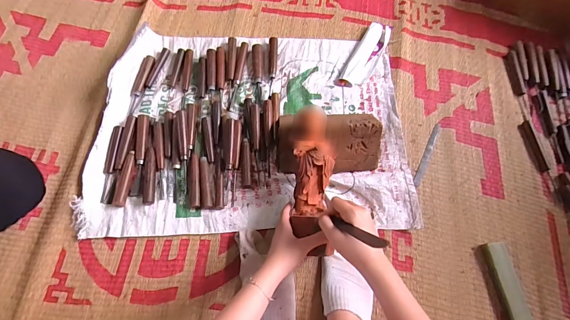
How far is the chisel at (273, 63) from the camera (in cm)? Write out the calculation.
Edge pixels: (272, 37), (270, 97)
Physical span ≈ 14.1 cm
Span in pixels = sqrt((272 - 270)^2 + (97 - 37)^2) = 60 px
Focal length ≈ 310 px
Depth = focal length * physical span / span in pixels = 310 * 14.1 / 60 = 72.8 cm
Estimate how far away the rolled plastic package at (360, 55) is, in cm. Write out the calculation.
Edge pixels: (382, 24), (347, 87)
Physical span ≈ 17.3 cm
Span in pixels = sqrt((382 - 347)^2 + (87 - 24)^2) = 72 px
Depth = focal length * physical span / span in pixels = 310 * 17.3 / 72 = 74.5 cm
